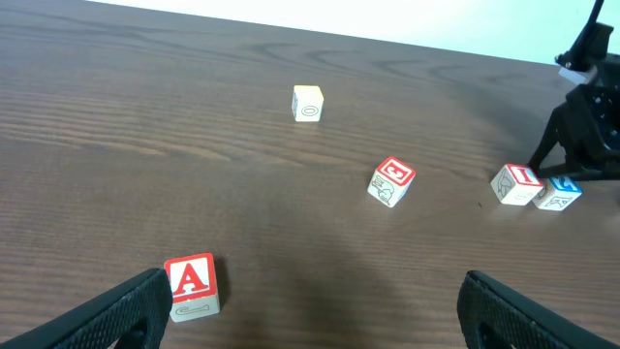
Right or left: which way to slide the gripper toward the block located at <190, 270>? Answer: left
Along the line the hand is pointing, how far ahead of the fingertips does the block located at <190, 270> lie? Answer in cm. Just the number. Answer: 8.1
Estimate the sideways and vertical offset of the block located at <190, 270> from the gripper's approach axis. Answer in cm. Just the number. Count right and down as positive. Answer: -7.7, 7.0
